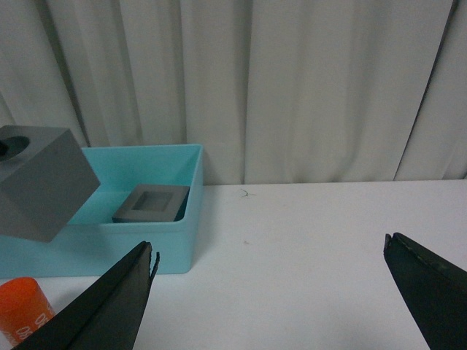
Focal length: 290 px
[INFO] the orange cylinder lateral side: left
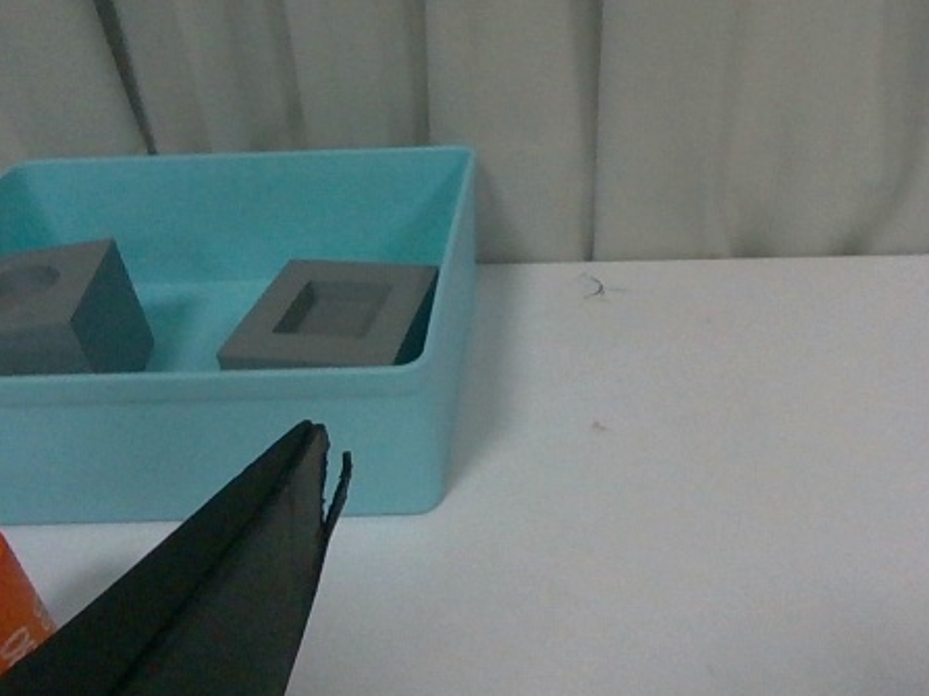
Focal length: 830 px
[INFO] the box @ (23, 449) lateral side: left
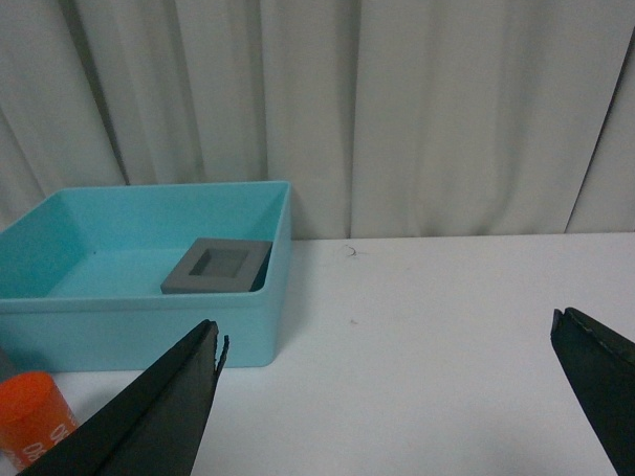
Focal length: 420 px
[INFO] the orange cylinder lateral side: left
